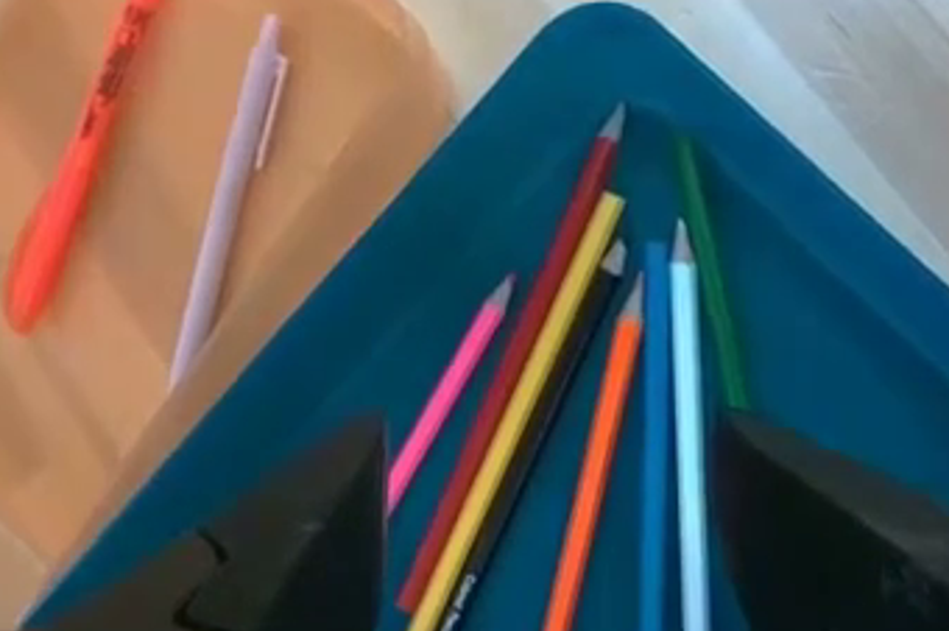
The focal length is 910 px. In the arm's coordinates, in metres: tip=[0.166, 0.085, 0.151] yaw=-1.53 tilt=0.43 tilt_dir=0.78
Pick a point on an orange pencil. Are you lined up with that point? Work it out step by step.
Orange pencil: pixel (623, 347)
Going straight down, the gripper lands at: (659, 326)
Offset right in the image ~ -0.010 m
Offset up in the image ~ -0.007 m
Image right, in the arm's axes = (cos(yaw), sin(yaw)) = (cos(-1.53), sin(-1.53)) = (0.041, -0.999)
Image up, in the arm's axes = (-sin(yaw), cos(yaw)) = (0.999, 0.041)
Move = offset right * image right + offset up * image up = -0.010 * (0.041, -0.999) + (-0.007) * (0.999, 0.041) = (-0.007, 0.010) m
New position = tip + move = (0.166, 0.085) + (-0.007, 0.010) = (0.159, 0.095) m
Length of the move = sqrt((-0.007)**2 + 0.010**2) = 0.012 m
Lined up (within 0.02 m)? 0.012 < 0.02, so yes
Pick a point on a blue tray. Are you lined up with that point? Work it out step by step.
Blue tray: pixel (891, 375)
Going straight down, the gripper lands at: (659, 326)
Offset right in the image ~ 0.064 m
Offset up in the image ~ -0.013 m
Image right, in the arm's axes = (cos(yaw), sin(yaw)) = (cos(-1.53), sin(-1.53)) = (0.041, -0.999)
Image up, in the arm's axes = (-sin(yaw), cos(yaw)) = (0.999, 0.041)
Move = offset right * image right + offset up * image up = 0.064 * (0.041, -0.999) + (-0.013) * (0.999, 0.041) = (-0.010, -0.064) m
New position = tip + move = (0.166, 0.085) + (-0.010, -0.064) = (0.156, 0.021) m
Length of the move = sqrt((-0.010)**2 + (-0.064)**2) = 0.065 m
Lined up (within 0.02 m)? 0.065 >= 0.02, so no
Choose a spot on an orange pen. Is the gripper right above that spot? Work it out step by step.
Orange pen: pixel (48, 235)
Going straight down, the gripper lands at: (659, 326)
Offset right in the image ~ -0.215 m
Offset up in the image ~ 0.027 m
Image right, in the arm's axes = (cos(yaw), sin(yaw)) = (cos(-1.53), sin(-1.53)) = (0.041, -0.999)
Image up, in the arm's axes = (-sin(yaw), cos(yaw)) = (0.999, 0.041)
Move = offset right * image right + offset up * image up = -0.215 * (0.041, -0.999) + 0.027 * (0.999, 0.041) = (0.018, 0.216) m
New position = tip + move = (0.166, 0.085) + (0.018, 0.216) = (0.184, 0.301) m
Length of the move = sqrt(0.018**2 + 0.216**2) = 0.217 m
Lined up (within 0.02 m)? 0.217 >= 0.02, so no
